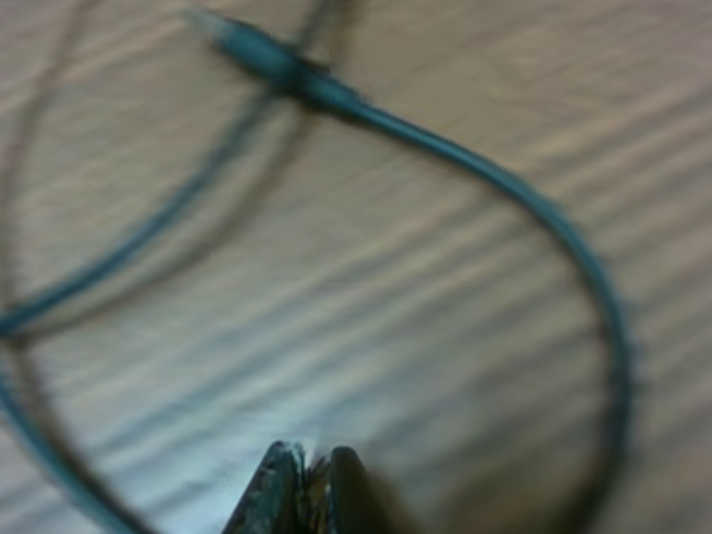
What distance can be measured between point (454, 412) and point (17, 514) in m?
0.087

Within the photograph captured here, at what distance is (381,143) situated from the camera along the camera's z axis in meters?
0.141

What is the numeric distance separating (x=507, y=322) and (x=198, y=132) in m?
0.085

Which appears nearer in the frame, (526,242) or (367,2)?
(526,242)

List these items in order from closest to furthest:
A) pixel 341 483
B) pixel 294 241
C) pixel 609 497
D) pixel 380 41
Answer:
pixel 341 483 → pixel 609 497 → pixel 294 241 → pixel 380 41

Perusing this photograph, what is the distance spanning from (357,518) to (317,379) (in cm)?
5.2

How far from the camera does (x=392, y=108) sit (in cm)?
14.5

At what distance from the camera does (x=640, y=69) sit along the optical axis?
146mm

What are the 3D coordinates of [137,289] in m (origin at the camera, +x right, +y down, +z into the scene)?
(-0.048, 0.005, 0.129)

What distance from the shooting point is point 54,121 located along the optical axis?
0.148m

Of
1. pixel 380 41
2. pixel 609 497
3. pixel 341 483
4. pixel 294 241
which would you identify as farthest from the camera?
pixel 380 41

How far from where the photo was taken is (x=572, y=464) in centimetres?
11.3

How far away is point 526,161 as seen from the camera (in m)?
0.137

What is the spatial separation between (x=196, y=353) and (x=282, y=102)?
2.55 inches

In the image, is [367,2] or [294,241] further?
[367,2]

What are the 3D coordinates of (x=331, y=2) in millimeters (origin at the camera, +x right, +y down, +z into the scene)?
(-7, -71, 159)

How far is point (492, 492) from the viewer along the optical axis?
4.38 inches

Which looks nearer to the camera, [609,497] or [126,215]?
[609,497]

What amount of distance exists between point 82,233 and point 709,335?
0.135 m

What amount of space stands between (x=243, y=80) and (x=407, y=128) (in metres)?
0.045

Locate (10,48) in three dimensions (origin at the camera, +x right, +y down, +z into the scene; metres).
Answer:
(-0.095, -0.060, 0.158)

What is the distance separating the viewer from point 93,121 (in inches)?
5.79

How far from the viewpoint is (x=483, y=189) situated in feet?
0.443
